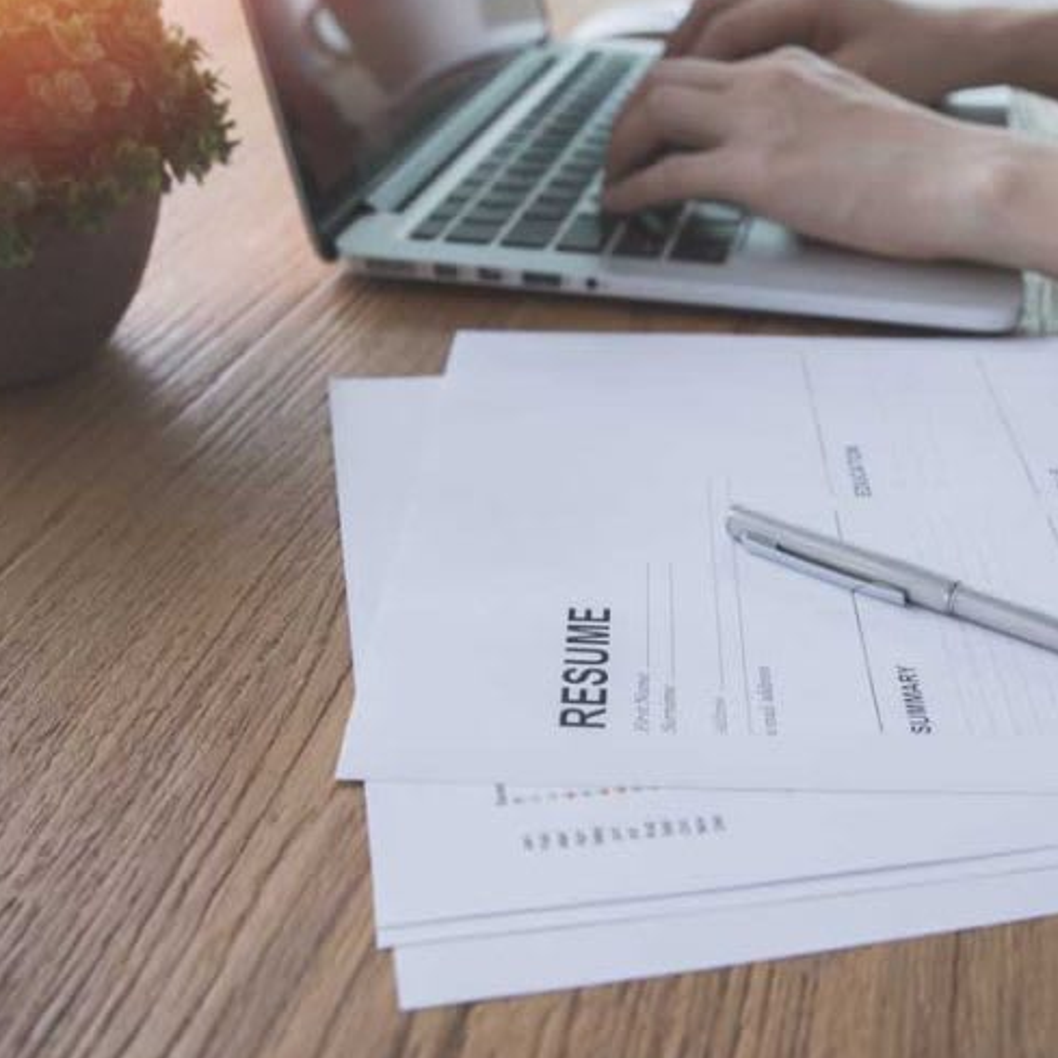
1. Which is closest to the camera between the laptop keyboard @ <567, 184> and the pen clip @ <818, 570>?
the pen clip
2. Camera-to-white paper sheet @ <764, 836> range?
38.5 cm
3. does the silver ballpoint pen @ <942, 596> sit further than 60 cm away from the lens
no
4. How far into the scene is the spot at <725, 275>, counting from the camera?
61.8 cm
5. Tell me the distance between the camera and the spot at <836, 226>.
62.7 cm
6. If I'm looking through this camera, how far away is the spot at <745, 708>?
41.6 cm
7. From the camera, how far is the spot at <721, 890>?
37.4 cm
